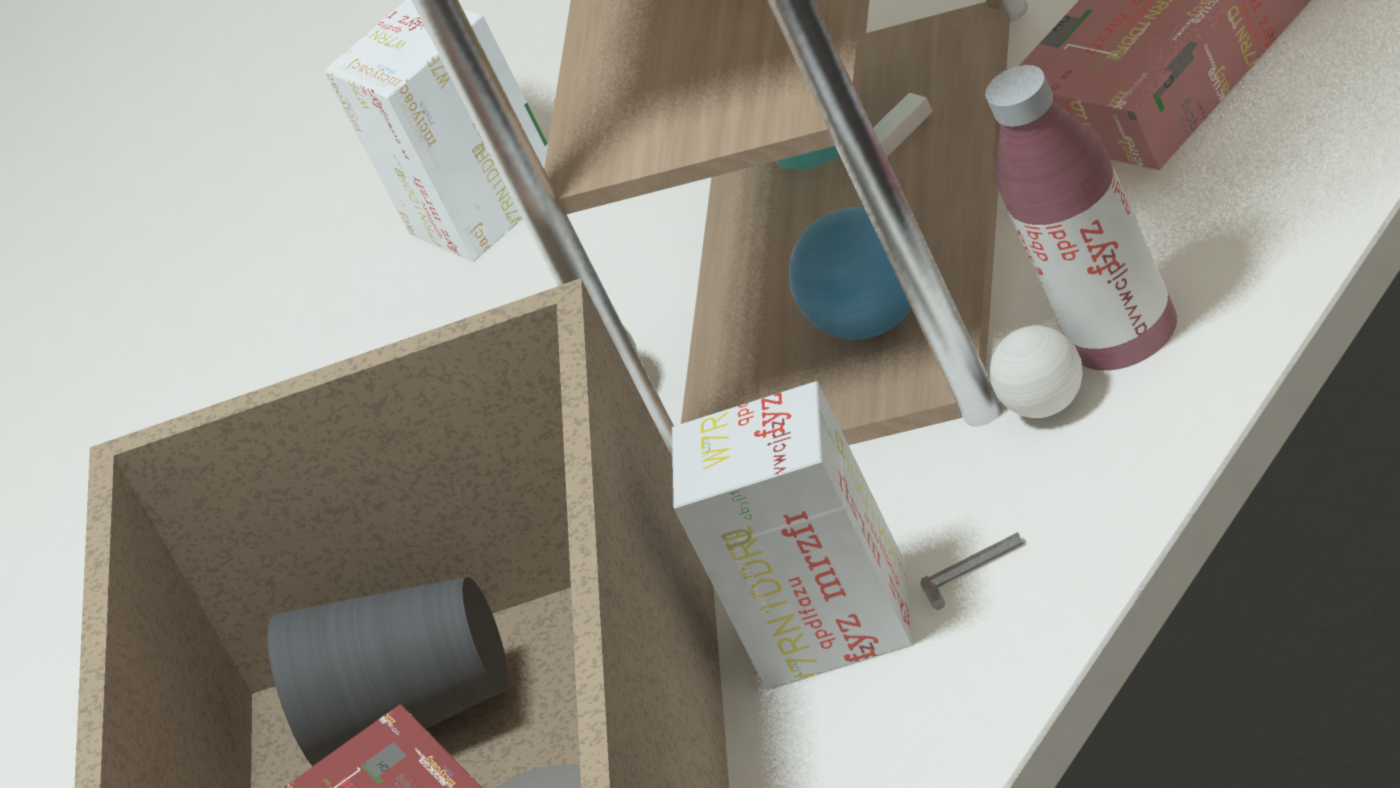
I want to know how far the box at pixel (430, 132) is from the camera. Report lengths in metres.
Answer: Roughly 3.34 m.
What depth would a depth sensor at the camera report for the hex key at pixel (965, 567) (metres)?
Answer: Roughly 3.03 m.
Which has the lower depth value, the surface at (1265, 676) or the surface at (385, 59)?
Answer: The surface at (385, 59).
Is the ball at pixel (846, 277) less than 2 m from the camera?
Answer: Nope.
